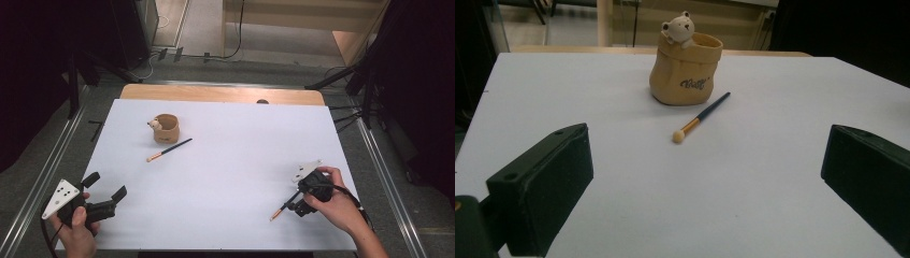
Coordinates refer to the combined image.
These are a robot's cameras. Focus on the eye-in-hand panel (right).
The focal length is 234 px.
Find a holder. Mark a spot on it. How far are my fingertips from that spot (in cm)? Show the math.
Where the fingertips would meet: pixel (702, 133), depth ~ 11.2 cm
Holder: pixel (686, 69), depth ~ 26.6 cm
Ahead = object depth - fingertip depth = 26.6 - 11.2 = 15.4 cm
Right of the fingertips ~ -0.5 cm
Down from the fingertips ~ -7.0 cm
Straight-line distance = sqrt(ahead**2 + right**2 + down**2) = sqrt(15.4**2 + (-0.5)**2 + (-7.0)**2) = 16.9 cm
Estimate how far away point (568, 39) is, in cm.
248.6
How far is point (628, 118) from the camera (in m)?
0.255
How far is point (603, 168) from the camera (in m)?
0.191
